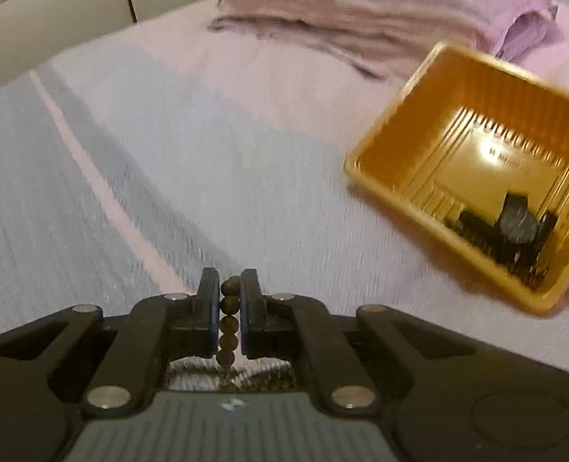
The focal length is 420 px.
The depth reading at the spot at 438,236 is 36.9cm.
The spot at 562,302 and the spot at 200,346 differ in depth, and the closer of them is the spot at 200,346.
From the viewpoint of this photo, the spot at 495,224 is 36.4cm away.
